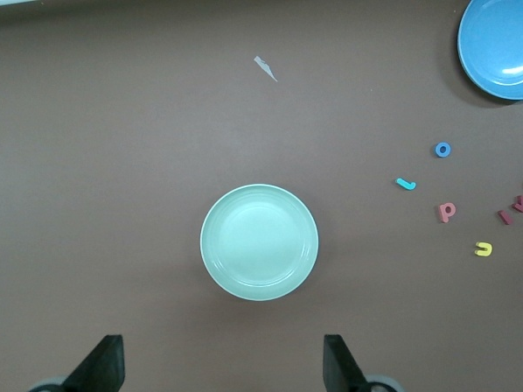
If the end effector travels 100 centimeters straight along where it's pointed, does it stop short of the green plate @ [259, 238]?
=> No
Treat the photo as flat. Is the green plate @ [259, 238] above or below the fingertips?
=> Above
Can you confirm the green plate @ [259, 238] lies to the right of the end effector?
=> Yes
